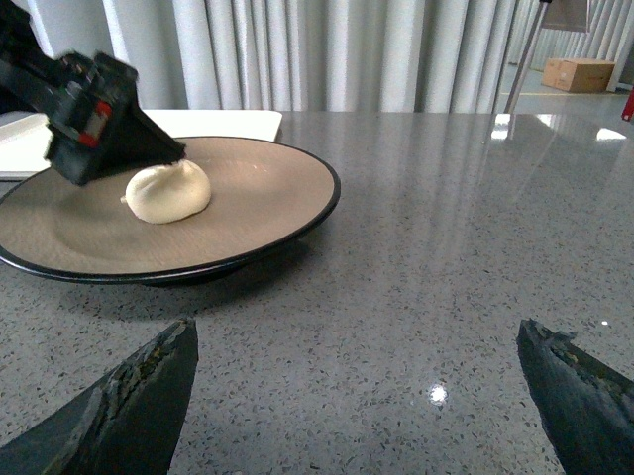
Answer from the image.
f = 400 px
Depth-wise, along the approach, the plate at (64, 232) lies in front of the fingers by 15 cm.
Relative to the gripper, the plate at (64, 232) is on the left.
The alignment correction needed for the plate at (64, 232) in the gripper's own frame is 17 cm left and 5 cm down.
